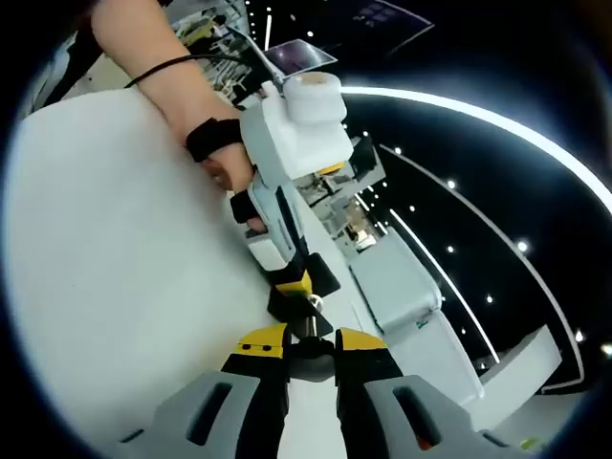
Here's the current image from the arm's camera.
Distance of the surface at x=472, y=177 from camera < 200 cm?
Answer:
no
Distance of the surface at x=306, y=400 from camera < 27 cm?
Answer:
yes
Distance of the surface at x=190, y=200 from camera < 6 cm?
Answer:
no
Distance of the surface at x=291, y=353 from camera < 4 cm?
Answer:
no
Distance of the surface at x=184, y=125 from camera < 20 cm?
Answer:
yes
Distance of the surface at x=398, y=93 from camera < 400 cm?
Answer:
yes
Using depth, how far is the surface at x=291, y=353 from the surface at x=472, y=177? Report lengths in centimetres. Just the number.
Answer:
348.6
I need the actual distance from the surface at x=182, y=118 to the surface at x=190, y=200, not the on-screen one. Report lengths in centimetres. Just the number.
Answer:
7.3
